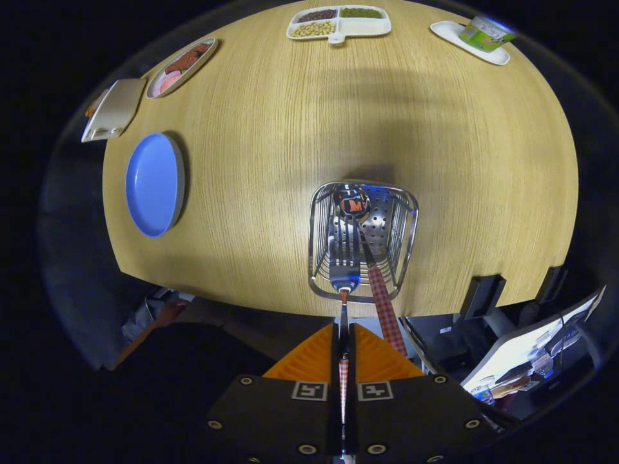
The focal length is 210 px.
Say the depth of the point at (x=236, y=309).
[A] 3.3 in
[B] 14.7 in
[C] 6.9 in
B
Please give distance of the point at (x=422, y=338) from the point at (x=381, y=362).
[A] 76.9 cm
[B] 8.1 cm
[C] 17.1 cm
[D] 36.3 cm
A
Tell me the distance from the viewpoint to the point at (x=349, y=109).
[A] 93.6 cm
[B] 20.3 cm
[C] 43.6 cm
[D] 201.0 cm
B
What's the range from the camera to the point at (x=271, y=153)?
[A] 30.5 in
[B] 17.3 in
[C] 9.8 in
C
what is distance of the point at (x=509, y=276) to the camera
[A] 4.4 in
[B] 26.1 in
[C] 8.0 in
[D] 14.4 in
C
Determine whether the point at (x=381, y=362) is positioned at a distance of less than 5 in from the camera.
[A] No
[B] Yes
B
